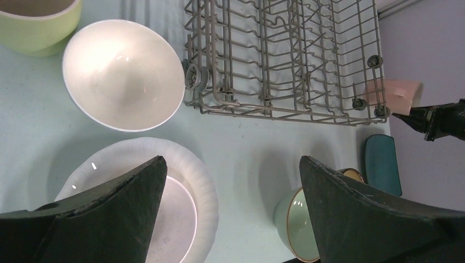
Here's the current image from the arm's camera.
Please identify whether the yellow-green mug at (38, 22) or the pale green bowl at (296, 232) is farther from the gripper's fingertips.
The pale green bowl.

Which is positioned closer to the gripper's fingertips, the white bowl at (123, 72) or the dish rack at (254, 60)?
The white bowl.

